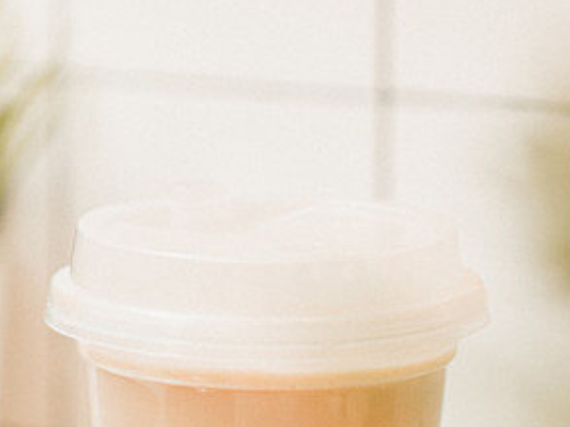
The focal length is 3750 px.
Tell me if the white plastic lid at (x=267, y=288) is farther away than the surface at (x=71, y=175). No.
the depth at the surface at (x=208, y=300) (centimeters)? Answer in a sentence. I'd estimate 80.9 cm.
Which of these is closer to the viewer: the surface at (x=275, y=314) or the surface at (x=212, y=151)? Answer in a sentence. The surface at (x=275, y=314) is closest.
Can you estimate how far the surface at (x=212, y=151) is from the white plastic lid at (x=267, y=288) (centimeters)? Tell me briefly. Close to 20.9 cm.
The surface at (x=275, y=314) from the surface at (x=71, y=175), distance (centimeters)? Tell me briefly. Roughly 24.2 cm in a straight line.
